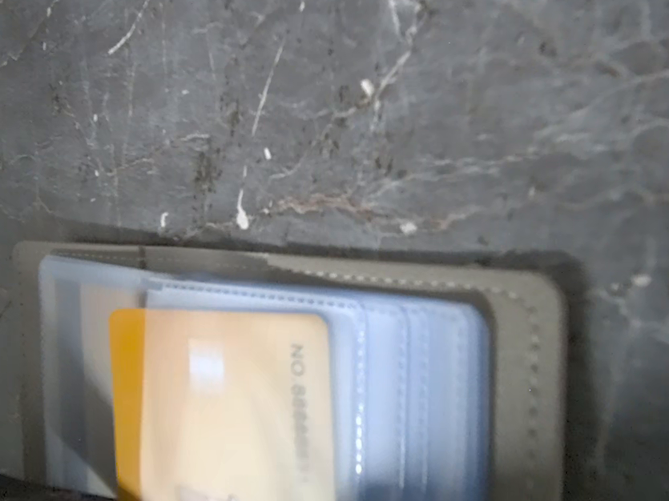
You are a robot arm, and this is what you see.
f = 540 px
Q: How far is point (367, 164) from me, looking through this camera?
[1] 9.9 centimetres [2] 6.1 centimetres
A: [1] 9.9 centimetres
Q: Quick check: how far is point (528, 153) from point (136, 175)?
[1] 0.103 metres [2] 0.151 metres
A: [1] 0.103 metres
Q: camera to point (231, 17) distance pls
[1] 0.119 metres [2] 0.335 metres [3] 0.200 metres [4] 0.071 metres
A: [1] 0.119 metres
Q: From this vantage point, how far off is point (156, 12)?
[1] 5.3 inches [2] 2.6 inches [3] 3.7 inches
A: [1] 5.3 inches
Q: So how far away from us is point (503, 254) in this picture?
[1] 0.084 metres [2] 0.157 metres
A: [1] 0.084 metres
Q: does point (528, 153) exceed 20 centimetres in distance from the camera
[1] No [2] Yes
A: [1] No
